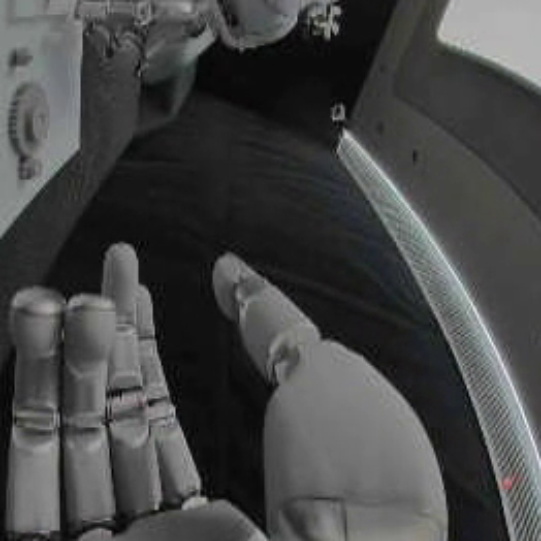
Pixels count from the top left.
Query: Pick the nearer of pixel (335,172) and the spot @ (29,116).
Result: The spot @ (29,116)
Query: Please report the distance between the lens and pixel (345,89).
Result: 7.6 feet
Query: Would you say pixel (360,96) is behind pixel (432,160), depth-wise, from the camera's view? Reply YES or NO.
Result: YES
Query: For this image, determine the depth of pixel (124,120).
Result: 1.8 feet
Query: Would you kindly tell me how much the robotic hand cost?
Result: I'm sorry, but I can't tell its price from the photo.
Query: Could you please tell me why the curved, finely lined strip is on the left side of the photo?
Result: It's actually on the right side.
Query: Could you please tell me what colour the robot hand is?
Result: Grey.
